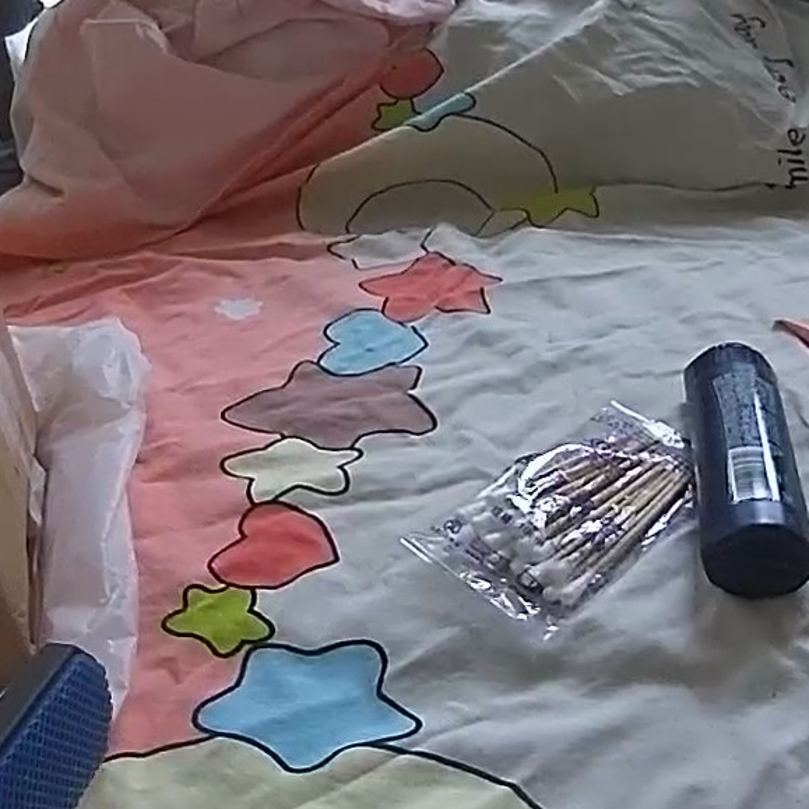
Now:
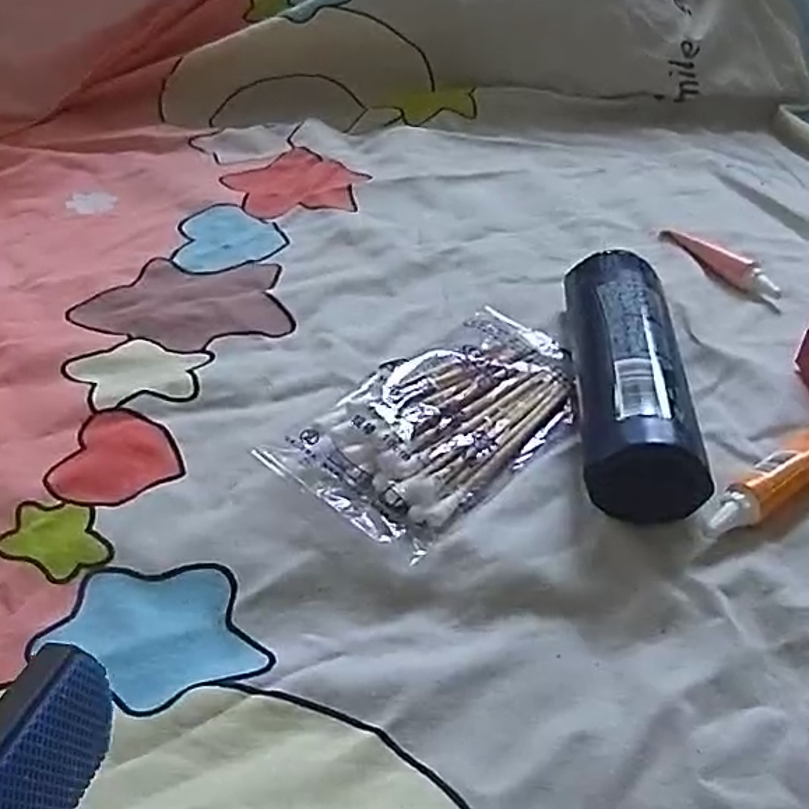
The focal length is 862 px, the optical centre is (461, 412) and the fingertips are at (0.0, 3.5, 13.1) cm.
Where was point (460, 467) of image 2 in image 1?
[589, 551]
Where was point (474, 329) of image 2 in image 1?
[601, 423]
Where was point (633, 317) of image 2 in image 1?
[746, 407]
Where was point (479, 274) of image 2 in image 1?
[606, 370]
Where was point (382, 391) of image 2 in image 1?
[518, 484]
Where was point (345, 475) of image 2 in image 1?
[486, 560]
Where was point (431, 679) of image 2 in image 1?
[561, 740]
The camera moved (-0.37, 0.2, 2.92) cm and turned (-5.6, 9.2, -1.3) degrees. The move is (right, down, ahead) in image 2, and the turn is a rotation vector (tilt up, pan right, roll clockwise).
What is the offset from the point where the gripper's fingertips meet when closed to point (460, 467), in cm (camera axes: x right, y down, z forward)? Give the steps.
Same point in image 1: (589, 551)
Lens distortion: too large to triangulate
Depth by eye ≈ 27.6 cm
Right of the camera = (x - centre x) · depth / focal length = (460 - 461) · 27.6 / 862 = 0.0 cm
Down from the camera = (y - centre y) · depth / focal length = (467 - 412) · 27.6 / 862 = 1.8 cm
From the fingertips = (right, down, depth) - fingertips = (0.0, 1.8, 27.6) - (0.0, 3.5, 13.1) = (0.0, -1.7, 14.5) cm
If I closed now, would that point be between the fingertips? no
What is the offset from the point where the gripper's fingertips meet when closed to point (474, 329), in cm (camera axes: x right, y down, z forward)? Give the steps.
Same point in image 1: (601, 423)
Lens distortion: too large to triangulate
Depth by eye ≈ 33.4 cm
Right of the camera = (x - centre x) · depth / focal length = (474 - 461) · 33.4 / 862 = 0.5 cm
Down from the camera = (y - centre y) · depth / focal length = (329 - 412) · 33.4 / 862 = -3.2 cm
From the fingertips = (right, down, depth) - fingertips = (0.5, -3.2, 33.4) - (0.0, 3.5, 13.1) = (0.5, -6.7, 20.3) cm
If I closed now, would that point be between the fingertips? no
